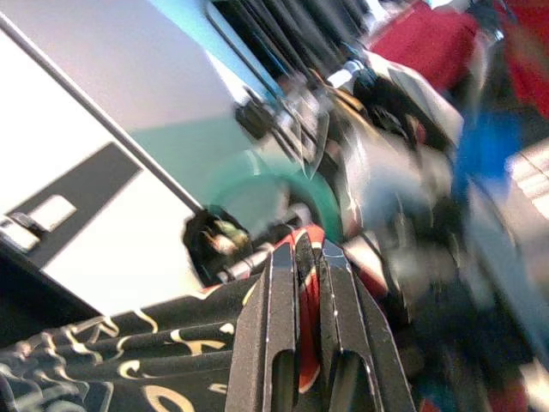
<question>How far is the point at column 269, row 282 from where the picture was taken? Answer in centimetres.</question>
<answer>approx. 8.5 cm</answer>
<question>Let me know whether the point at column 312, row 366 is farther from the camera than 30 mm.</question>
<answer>yes</answer>
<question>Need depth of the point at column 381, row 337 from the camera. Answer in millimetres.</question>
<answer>approx. 72 mm</answer>
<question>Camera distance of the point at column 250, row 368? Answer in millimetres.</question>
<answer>approx. 67 mm</answer>
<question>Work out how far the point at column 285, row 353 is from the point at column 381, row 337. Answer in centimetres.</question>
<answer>approx. 2.1 cm</answer>
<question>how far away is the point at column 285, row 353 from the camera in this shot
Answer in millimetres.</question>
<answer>approx. 68 mm</answer>
